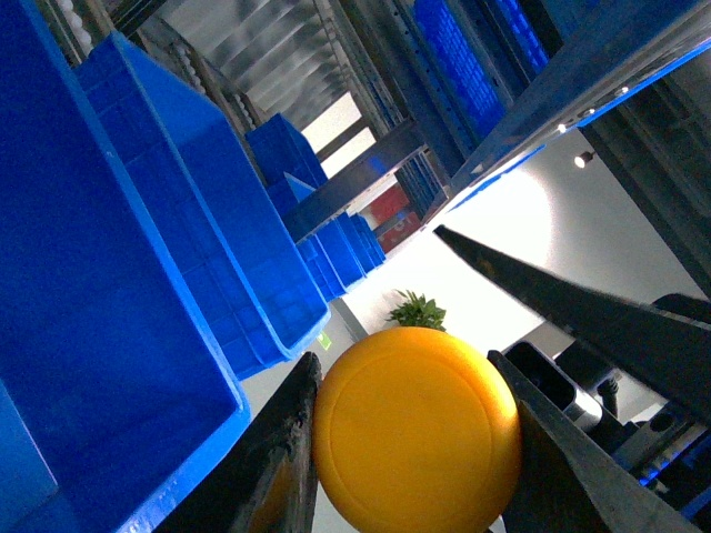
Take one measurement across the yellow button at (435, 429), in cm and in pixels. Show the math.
Physical size ~ 3.7 cm
Edges: (313, 429), (519, 429)
Size in the image = 519 - 313 = 206 px
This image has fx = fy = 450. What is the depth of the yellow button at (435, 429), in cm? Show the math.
Depth = focal length * physical size / size in the image = 450 * 3.7 / 206 = 8.1 cm
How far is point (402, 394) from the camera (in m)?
0.079
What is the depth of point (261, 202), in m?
0.771
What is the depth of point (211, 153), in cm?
76.6
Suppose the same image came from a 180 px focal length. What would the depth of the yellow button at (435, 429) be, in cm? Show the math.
Depth = focal length * physical size / size in the image = 180 * 3.7 / 206 = 3.2 cm
